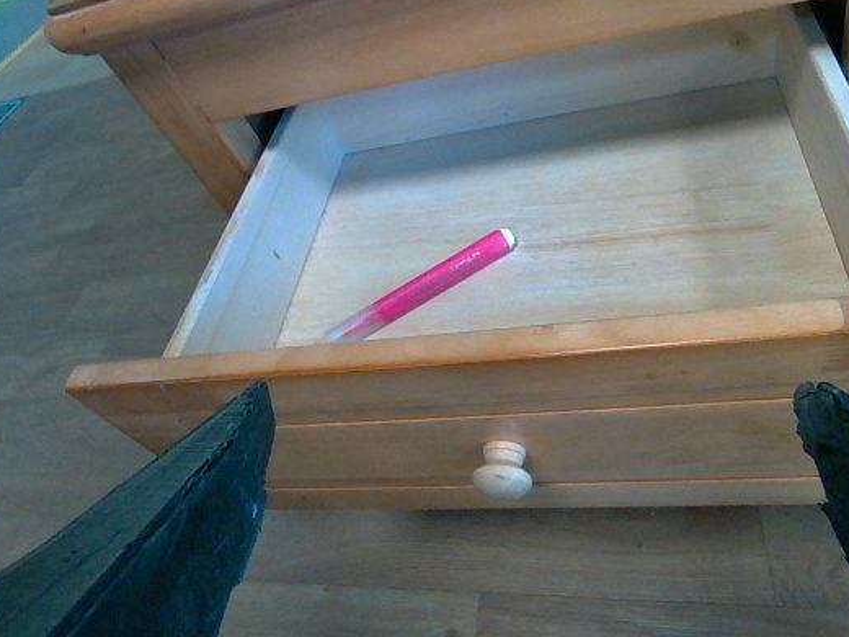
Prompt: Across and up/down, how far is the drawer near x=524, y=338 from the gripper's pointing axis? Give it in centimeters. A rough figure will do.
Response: You'd move 1 cm to the right and 7 cm down.

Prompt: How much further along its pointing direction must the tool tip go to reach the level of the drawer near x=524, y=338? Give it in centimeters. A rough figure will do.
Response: Around 11 cm to go.

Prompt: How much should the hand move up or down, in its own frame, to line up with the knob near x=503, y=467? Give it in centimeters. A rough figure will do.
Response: The up/down move of the end effector in its own frame that lines it up with the knob near x=503, y=467 is 14 cm down.

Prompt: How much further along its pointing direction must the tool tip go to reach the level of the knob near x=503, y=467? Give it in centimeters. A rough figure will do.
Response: Around 11 cm to go.

